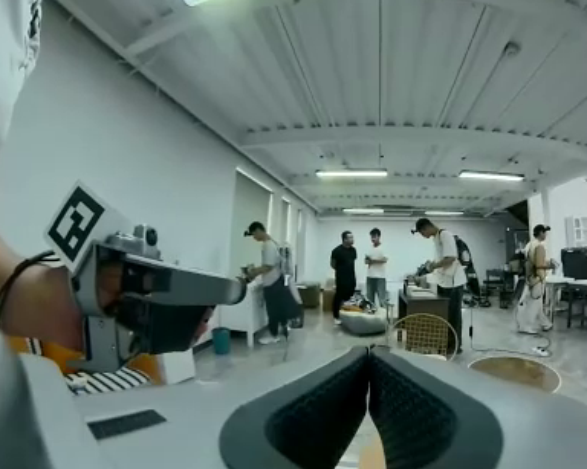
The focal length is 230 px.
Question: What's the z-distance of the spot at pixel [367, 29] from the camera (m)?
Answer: 1.332 meters

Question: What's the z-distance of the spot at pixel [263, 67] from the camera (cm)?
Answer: 195.3 centimeters

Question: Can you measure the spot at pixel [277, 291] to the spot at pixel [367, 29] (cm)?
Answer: 312.8 centimeters

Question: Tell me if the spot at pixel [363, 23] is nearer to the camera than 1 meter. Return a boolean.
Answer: false

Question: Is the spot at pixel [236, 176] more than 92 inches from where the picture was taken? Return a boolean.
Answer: true

